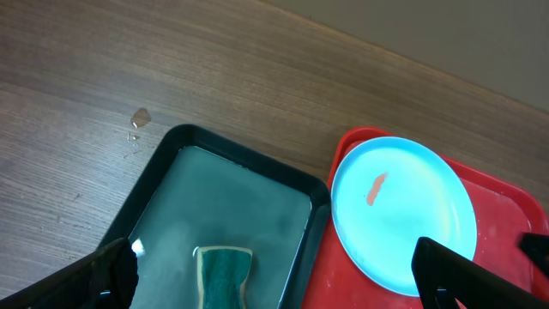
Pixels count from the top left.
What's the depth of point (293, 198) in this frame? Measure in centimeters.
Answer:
approximately 32.5 cm
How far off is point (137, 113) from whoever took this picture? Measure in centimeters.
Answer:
approximately 33.1 cm
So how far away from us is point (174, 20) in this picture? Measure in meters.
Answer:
approximately 0.391 m
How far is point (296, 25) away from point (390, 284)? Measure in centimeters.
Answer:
approximately 37.6 cm
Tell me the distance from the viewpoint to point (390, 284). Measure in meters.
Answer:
approximately 0.306 m
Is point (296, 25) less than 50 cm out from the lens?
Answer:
yep
